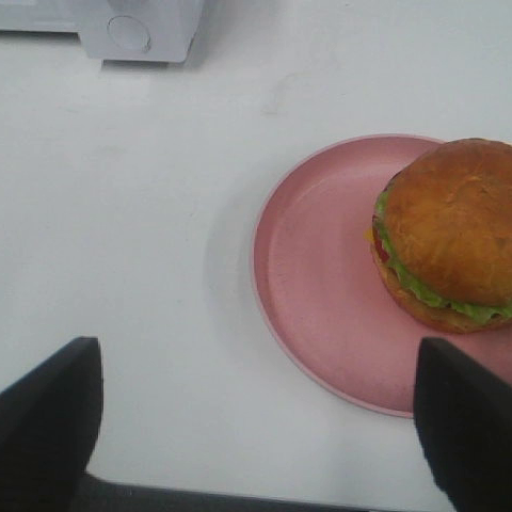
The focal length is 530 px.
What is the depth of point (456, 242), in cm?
29.3
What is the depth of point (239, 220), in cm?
41.4
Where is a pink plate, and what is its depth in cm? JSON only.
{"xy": [332, 315], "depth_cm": 36.6}
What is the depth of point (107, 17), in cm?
45.0
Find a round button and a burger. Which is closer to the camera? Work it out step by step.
Round button: pixel (128, 32), depth ≈ 46.2 cm
Burger: pixel (472, 228), depth ≈ 29.0 cm
Compare the depths: 29.0 < 46.2
Closer to the camera: burger
